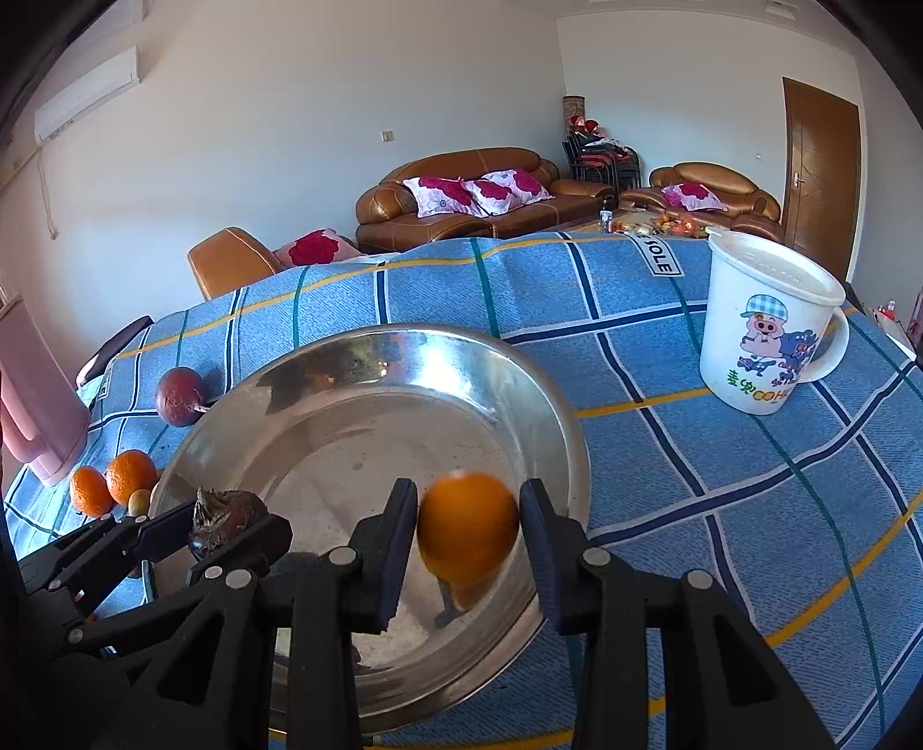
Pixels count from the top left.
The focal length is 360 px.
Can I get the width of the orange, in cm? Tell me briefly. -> 3.2cm or so.
